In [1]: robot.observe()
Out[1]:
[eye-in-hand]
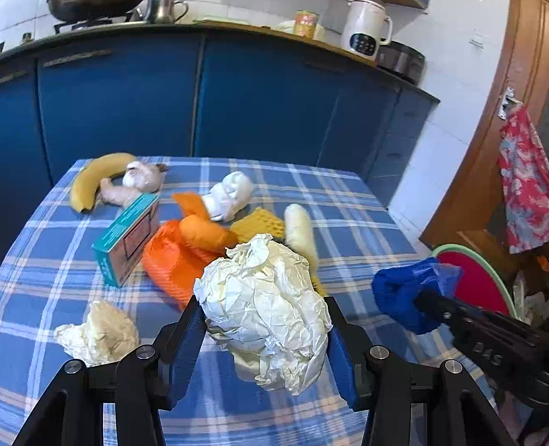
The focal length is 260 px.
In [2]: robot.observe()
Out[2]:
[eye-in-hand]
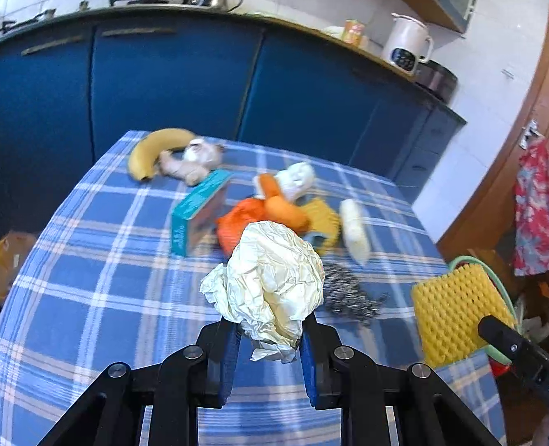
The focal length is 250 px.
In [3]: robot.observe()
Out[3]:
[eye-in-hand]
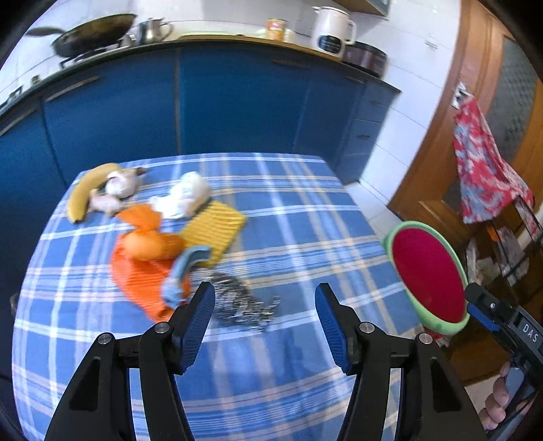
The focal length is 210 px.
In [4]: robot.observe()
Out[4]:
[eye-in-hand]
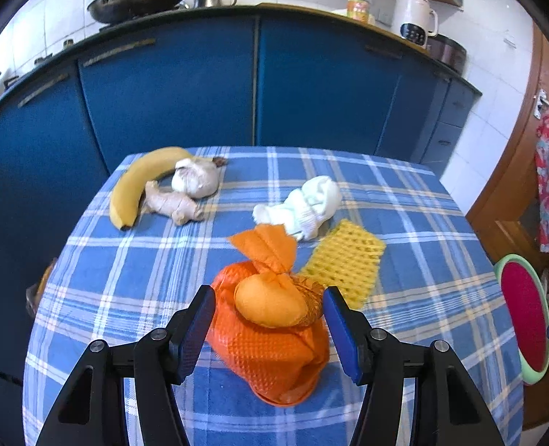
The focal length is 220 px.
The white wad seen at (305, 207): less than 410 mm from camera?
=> yes
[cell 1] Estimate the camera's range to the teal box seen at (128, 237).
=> approx. 204 mm
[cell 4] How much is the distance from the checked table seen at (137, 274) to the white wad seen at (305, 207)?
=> approx. 160 mm
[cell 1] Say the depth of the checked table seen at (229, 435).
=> approx. 132 mm
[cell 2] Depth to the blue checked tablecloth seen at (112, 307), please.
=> approx. 167 mm
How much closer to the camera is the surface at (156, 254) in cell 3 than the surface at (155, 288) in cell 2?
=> 34 mm
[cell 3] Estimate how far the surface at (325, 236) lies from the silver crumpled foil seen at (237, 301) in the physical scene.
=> approx. 159 mm
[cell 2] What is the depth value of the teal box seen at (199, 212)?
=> approx. 213 mm
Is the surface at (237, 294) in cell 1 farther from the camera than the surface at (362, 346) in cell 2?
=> no
